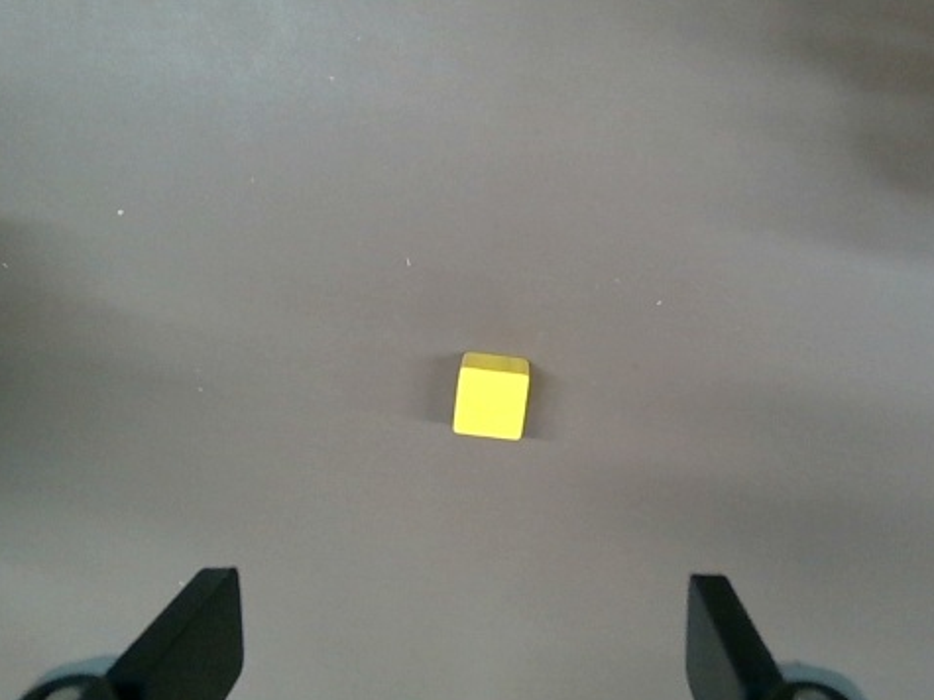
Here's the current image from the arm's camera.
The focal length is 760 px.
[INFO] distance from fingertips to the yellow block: 37.4 cm
